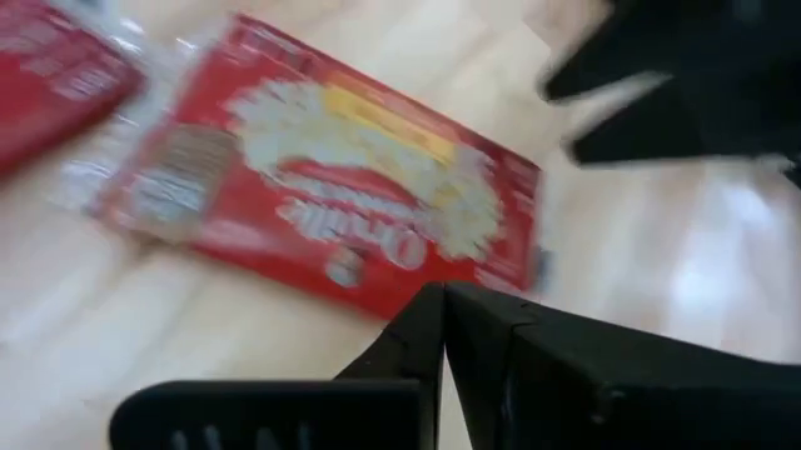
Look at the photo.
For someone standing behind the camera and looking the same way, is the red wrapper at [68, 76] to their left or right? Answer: left
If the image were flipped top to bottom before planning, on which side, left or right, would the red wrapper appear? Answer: left
